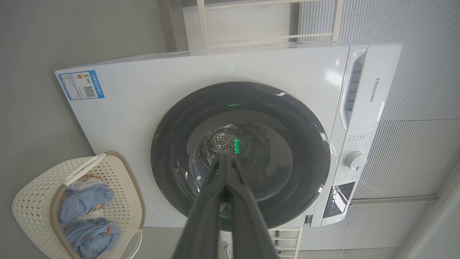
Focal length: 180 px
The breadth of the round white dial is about 2.1 in.
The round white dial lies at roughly 19.3 in from the camera.
